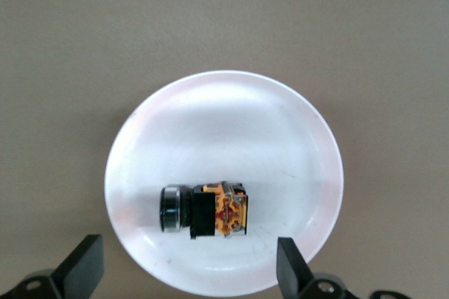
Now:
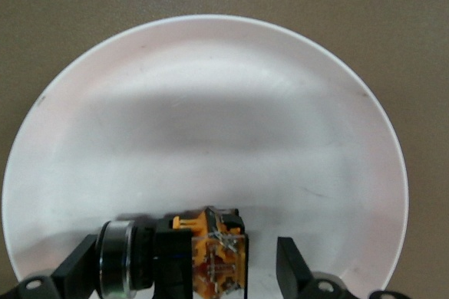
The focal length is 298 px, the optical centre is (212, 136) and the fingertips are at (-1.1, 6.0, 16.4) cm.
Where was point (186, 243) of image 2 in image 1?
[211, 199]
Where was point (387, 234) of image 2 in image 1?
[331, 201]
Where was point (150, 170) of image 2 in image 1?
[189, 157]
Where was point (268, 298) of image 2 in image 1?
[259, 242]
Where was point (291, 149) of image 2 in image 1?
[274, 147]
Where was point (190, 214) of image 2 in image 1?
[213, 185]
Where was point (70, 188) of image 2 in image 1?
[139, 167]
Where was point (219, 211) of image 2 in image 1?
[230, 184]
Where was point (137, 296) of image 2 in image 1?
[183, 230]
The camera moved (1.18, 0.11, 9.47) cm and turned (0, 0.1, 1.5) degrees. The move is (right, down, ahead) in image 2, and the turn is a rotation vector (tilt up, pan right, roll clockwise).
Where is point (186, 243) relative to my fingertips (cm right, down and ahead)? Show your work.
Match in image 1: (211, 199)
Lens distortion: small
Without the rotation = (211, 199) rotated by (0, -0.1, -1.5) degrees = (212, 199)
Shift in y = 199 − 243 = -44 px
Pixels from centre = 199 − 136 = 63 px
Depth = (focal length × move down − pixels from centre × move ahead) ÷ shift = (298 × 0.11 − 63 × 9.47) ÷ (-44) = (32.78 − 596.61) ÷ (-44) = -563.83 ÷ (-44) = 12.8 cm
Right of the camera = (x − centre x) × depth ÷ focal length = (186 − 212) × 12.8 ÷ 298 = -1.1 cm
Down from the camera = (y − centre y) × depth ÷ focal length = (243 − 136) × 12.8 ÷ 298 = 4.6 cm
From the fingertips = (right, down, depth) − fingertips = (-1.1, 4.6, 12.8) − (-1.1, 6.0, 16.4) = (0.0, -1.4, -3.6) cm
Would closing now pinch that exact spot? maybe
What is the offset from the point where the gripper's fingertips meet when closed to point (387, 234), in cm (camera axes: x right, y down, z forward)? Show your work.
Match in image 1: (331, 201)
Lens distortion: small
Without the rotation = (331, 201) rotated by (0, -0.1, -1.5) degrees = (332, 198)
Shift in x = 332 − 387 = -55 px
Pixels from centre = 332 − 212 = 120 px
Depth = (focal length × move right − pixels from centre × move ahead) ÷ shift = (298 × 1.18 − 120 × 9.47) ÷ (-55) = (351.64 − 1136.4) ÷ (-55) = -784.76 ÷ (-55) = 14.3 cm
Right of the camera = (x − centre x) × depth ÷ focal length = (387 − 212) × 14.3 ÷ 298 = 8.4 cm
Down from the camera = (y − centre y) × depth ÷ focal length = (234 − 136) × 14.3 ÷ 298 = 4.7 cm
From the fingertips = (right, down, depth) − fingertips = (8.4, 4.7, 14.3) − (-1.1, 6.0, 16.4) = (9.5, -1.3, -2.1) cm
Would closing now pinch that exact spot? no
